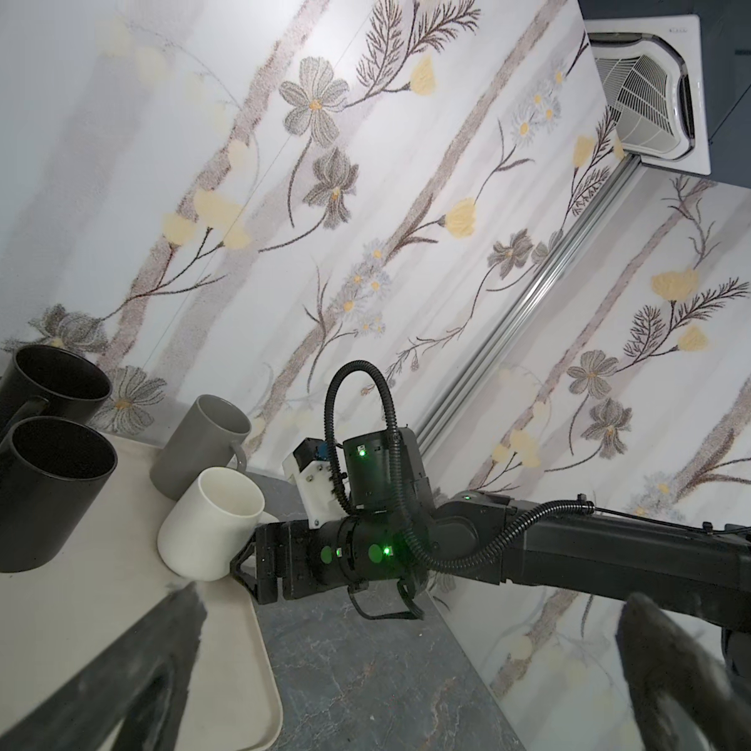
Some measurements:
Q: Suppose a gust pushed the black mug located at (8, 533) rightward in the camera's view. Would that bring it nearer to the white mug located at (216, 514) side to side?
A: yes
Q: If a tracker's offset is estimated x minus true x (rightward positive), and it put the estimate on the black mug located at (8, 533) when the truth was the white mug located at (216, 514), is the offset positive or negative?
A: negative
